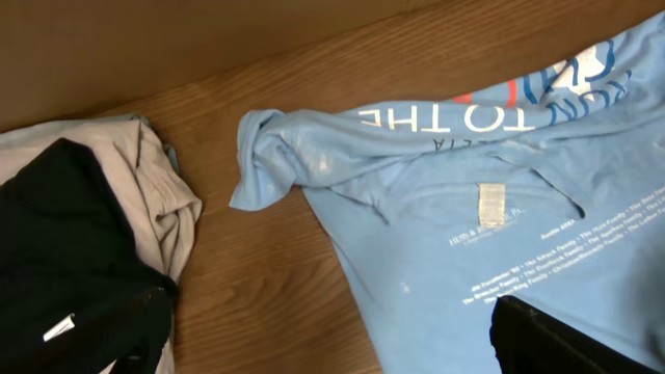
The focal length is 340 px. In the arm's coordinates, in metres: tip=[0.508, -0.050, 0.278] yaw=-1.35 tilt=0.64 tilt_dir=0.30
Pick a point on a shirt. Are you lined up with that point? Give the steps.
Shirt: pixel (436, 239)
Going straight down, the gripper lands at: (347, 263)
Gap right in the image ≈ 0.097 m
Gap up in the image ≈ 0.027 m
Image right, in the arm's axes = (cos(yaw), sin(yaw)) = (cos(-1.35), sin(-1.35)) = (0.219, -0.976)
Image up, in the arm's axes = (-sin(yaw), cos(yaw)) = (0.976, 0.219)
Move = gap right × image right + gap up × image up = 0.097 × (0.219, -0.976) + 0.027 × (0.976, 0.219) = (0.048, -0.089) m
Target = tip + move = (0.508, -0.050) + (0.048, -0.089) = (0.556, -0.139) m
Length of the move = √(0.048² + (-0.089)²) = 0.101 m
Lined up (within 0.02 m)? 0.101 ≥ 0.02, so no
